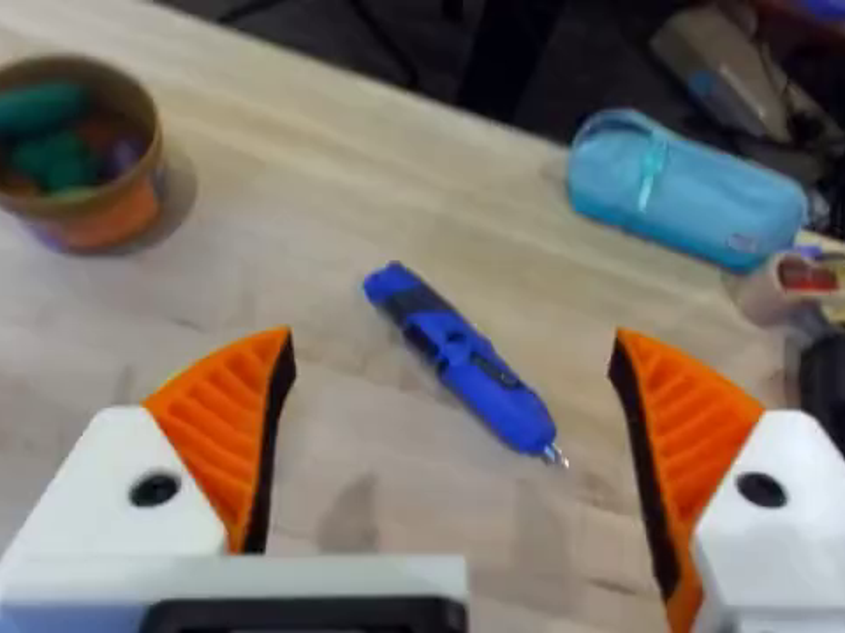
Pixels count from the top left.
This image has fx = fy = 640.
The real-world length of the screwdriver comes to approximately 0.226 meters.
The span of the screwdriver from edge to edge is 0.050 meters.
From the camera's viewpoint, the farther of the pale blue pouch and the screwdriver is the pale blue pouch.
